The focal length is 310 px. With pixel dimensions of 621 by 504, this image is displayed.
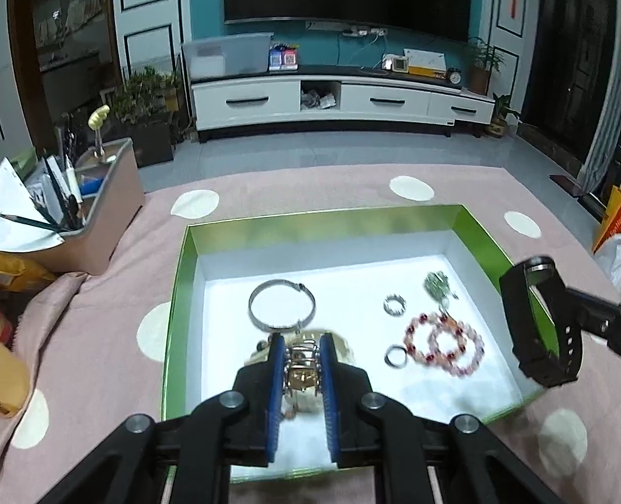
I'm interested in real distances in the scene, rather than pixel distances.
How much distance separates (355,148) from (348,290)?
58.81 inches

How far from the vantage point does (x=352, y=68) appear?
1690 millimetres

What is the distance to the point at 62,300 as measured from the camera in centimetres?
25.0

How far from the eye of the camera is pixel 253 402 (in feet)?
0.261

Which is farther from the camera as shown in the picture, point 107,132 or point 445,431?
point 107,132

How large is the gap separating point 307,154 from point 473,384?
1476 mm

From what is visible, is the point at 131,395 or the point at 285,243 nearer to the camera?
the point at 131,395

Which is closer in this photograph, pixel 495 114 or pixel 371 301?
pixel 371 301

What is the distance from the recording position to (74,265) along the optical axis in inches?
11.09

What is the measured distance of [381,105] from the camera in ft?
5.562

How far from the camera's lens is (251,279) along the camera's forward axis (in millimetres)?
301

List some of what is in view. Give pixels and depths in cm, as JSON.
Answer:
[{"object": "green box", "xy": [181, 307], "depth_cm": 20.4}]

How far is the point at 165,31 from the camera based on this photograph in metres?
1.354

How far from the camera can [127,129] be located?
4.510ft

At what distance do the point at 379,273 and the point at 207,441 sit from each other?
0.894ft

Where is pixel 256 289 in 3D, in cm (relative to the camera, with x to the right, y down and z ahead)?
(-5.1, 3.5, 28.4)

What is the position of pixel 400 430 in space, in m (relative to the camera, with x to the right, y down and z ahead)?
(0.023, 0.045, 0.065)

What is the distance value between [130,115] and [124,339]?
5.738 ft
